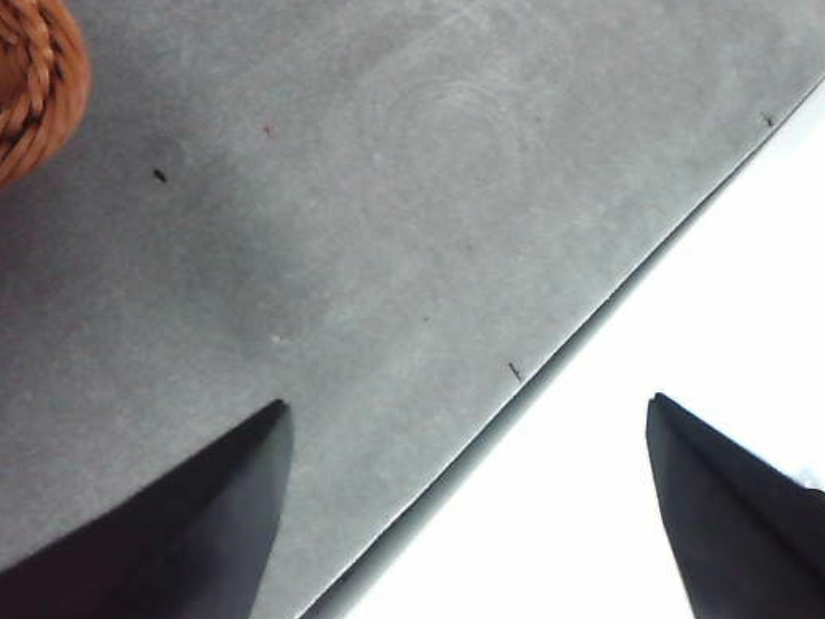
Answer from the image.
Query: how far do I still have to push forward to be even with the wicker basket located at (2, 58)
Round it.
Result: 4 in
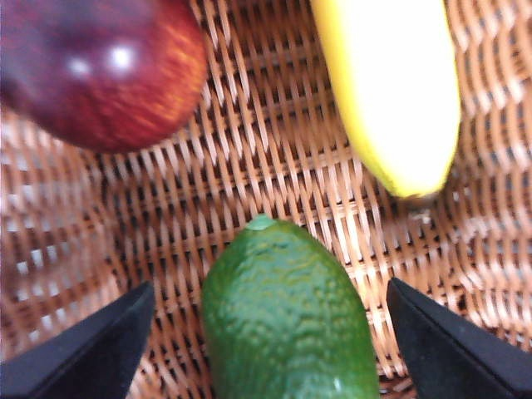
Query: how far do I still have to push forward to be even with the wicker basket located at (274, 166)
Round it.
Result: 2 in
